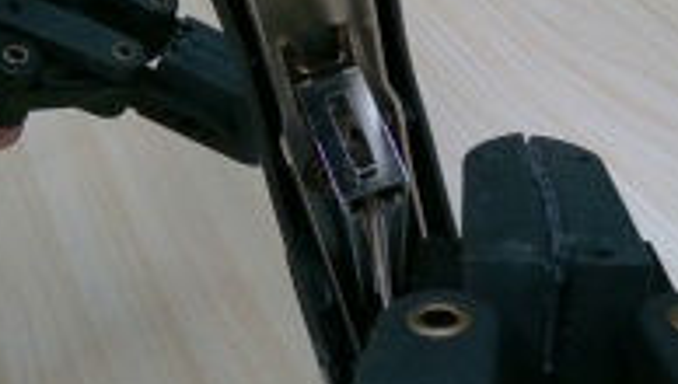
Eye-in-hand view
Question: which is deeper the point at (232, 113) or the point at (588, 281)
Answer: point at (232, 113)

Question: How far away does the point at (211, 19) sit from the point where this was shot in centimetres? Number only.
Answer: 41.4

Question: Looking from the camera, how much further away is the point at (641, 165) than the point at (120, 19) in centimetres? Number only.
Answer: 10.6

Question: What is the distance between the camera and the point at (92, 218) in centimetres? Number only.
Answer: 34.8

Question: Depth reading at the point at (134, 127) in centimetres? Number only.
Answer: 37.6

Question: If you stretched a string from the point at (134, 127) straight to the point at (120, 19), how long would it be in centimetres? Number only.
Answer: 17.4

